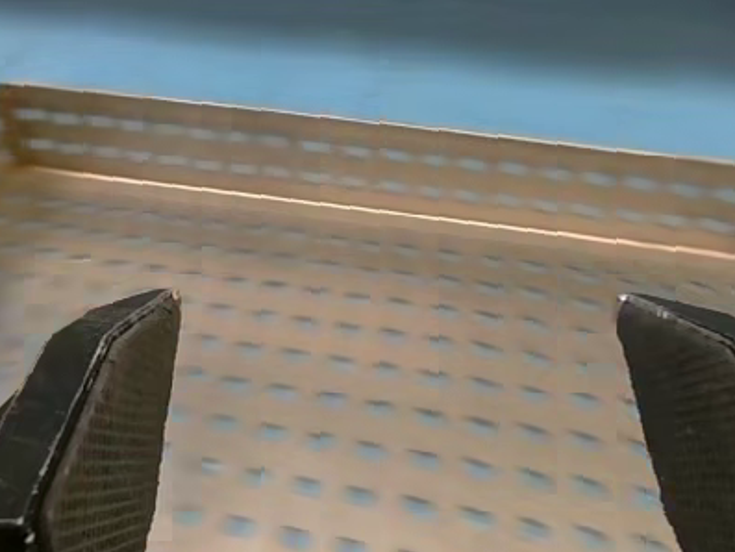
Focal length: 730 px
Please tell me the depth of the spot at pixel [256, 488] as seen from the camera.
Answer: Roughly 19.1cm
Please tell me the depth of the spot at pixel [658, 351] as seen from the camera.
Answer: Roughly 9.4cm
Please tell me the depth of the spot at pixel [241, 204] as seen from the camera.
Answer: Roughly 27.9cm
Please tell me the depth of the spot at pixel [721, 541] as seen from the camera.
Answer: Roughly 8.0cm
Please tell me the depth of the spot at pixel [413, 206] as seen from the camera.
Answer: Roughly 27.7cm
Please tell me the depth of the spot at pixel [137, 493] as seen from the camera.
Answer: Roughly 8.0cm
